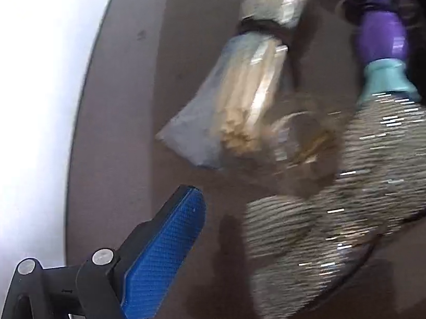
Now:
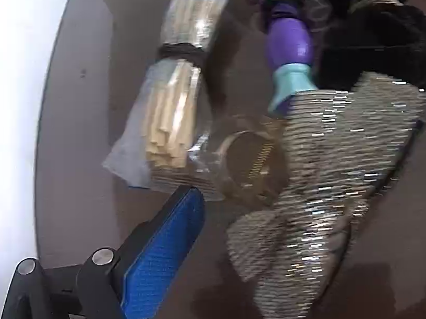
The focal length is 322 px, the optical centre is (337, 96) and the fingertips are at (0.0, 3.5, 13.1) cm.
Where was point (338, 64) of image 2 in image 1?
out of view
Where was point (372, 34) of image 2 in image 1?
out of view
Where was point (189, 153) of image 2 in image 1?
[265, 137]
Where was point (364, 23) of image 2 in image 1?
out of view
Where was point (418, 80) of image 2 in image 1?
out of view
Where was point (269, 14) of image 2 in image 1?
[361, 4]
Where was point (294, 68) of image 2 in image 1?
[390, 64]
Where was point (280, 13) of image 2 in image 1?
[375, 5]
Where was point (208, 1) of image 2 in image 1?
out of view
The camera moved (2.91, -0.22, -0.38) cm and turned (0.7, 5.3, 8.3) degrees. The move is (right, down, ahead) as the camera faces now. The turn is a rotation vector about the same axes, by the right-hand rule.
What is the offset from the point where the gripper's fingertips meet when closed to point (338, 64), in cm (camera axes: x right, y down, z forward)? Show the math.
Same point in image 1: out of view, so can't triangulate
Depth by eye: about 15.6 cm
Right of the camera = (x - centre x) * depth / focal length = (338 - 337) * 15.6 / 322 = 0.0 cm
Down from the camera = (y - centre y) * depth / focal length = (64 - 96) * 15.6 / 322 = -1.6 cm
From the fingertips = (right, down, depth) - fingertips = (0.0, -1.6, 15.6) - (0.0, 3.5, 13.1) = (0.0, -5.1, 2.5) cm
If I closed now, would that point be between the fingertips? no
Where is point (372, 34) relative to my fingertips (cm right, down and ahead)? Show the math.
Same point in image 1: out of view, so can't triangulate
Depth by eye: about 15.4 cm
Right of the camera = (x - centre x) * depth / focal length = (372 - 337) * 15.4 / 322 = 1.7 cm
Down from the camera = (y - centre y) * depth / focal length = (34 - 96) * 15.4 / 322 = -3.0 cm
From the fingertips = (right, down, depth) - fingertips = (1.7, -3.0, 15.4) - (0.0, 3.5, 13.1) = (1.7, -6.5, 2.3) cm
If I closed now, would that point be between the fingertips? no
